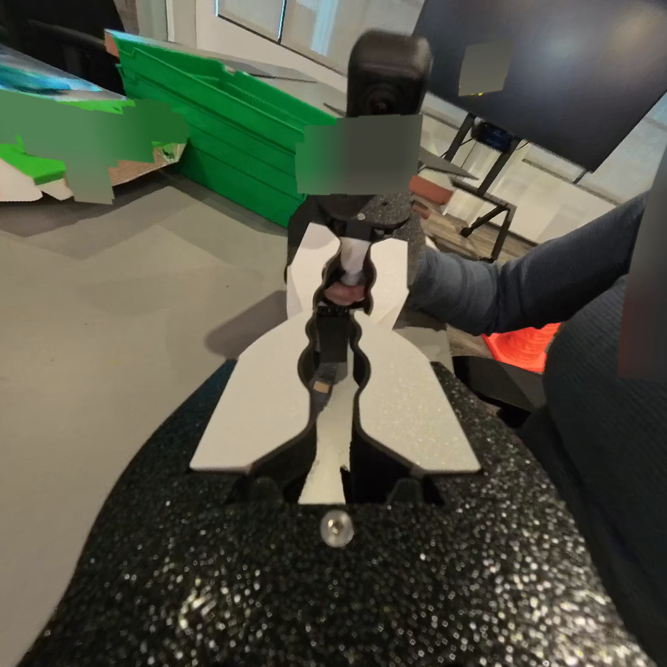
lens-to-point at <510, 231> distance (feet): 11.9
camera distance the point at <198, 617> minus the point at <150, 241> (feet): -0.9
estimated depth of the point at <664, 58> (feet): 5.6
